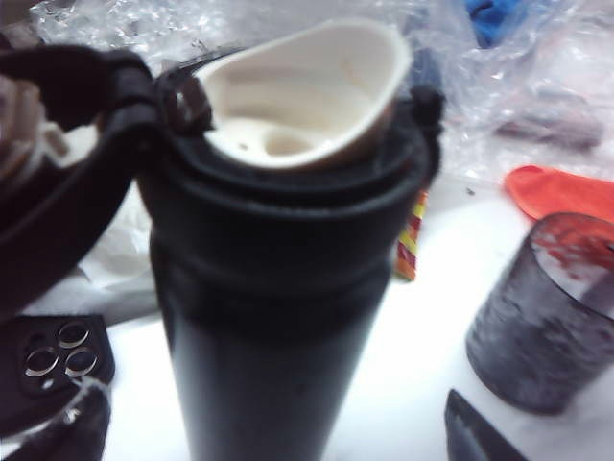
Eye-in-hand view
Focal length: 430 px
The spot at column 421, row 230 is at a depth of 37 cm.
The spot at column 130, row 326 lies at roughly 27 cm from the camera.
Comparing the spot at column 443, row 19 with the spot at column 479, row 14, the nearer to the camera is the spot at column 443, row 19.
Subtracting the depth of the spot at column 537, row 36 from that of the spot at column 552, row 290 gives -15 cm.
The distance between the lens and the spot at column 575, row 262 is 27 cm.
